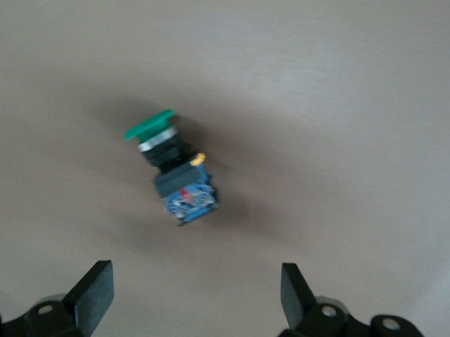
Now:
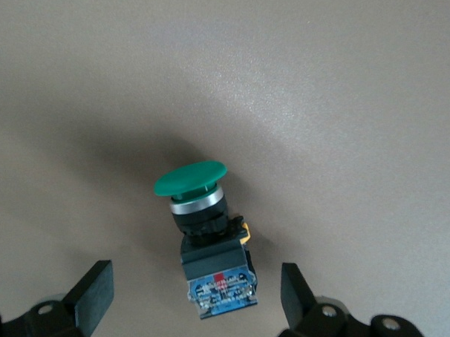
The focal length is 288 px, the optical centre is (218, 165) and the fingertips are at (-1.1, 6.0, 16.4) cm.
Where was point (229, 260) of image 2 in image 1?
[187, 178]
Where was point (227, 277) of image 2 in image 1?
[189, 191]
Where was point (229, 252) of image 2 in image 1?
[186, 172]
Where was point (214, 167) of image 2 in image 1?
[165, 112]
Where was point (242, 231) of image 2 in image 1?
[195, 155]
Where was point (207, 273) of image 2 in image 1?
[173, 190]
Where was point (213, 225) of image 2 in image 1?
[170, 153]
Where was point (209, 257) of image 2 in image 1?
[172, 178]
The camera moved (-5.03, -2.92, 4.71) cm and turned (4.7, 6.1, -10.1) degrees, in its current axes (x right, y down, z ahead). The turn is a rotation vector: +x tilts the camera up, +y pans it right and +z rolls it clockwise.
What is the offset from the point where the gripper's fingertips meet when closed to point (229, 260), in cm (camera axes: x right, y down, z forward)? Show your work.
Match in image 1: (187, 178)
Lens distortion: small
Corrected for the turn = (187, 178) rotated by (-4.7, -6.1, 10.1) degrees = (151, 194)
Disparity in x = 151 - 229 = -78 px
Pixels from centre = 151 - 218 = -67 px
Depth = (focal length * move right - pixels from centre * move ahead) / disparity = (288 * (-5.03) - (-67) * 4.71) / (-78) = (-1448.64 - (-315.57)) / (-78) = -1133.07 / (-78) = 14.5 cm
Right of the camera = (x - centre x) * depth / focal length = (229 - 218) * 14.5 / 288 = 0.6 cm
Down from the camera = (y - centre y) * depth / focal length = (260 - 165) * 14.5 / 288 = 4.8 cm
Offset = (right, down, depth) - fingertips = (0.6, 4.8, 14.5) - (-1.1, 6.0, 16.4) = (1.7, -1.2, -1.9) cm
Is that point where the fingertips would close? maybe
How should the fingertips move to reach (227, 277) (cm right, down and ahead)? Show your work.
Match in image 1: (189, 191)
Lens distortion: small
Corrected for the turn = (189, 191) rotated by (-4.7, -6.1, 10.1) degrees = (151, 207)
Disparity in x = 151 - 227 = -76 px
Pixels from centre = 151 - 218 = -67 px
Depth = (focal length * move right - pixels from centre * move ahead) / disparity = (288 * (-5.03) - (-67) * 4.71) / (-76) = (-1448.64 - (-315.57)) / (-76) = -1133.07 / (-76) = 14.9 cm
Right of the camera = (x - centre x) * depth / focal length = (227 - 218) * 14.9 / 288 = 0.5 cm
Down from the camera = (y - centre y) * depth / focal length = (277 - 165) * 14.9 / 288 = 5.8 cm
Offset = (right, down, depth) - fingertips = (0.5, 5.8, 14.9) - (-1.1, 6.0, 16.4) = (1.6, -0.2, -1.5) cm
Is that point where the fingertips would close? yes
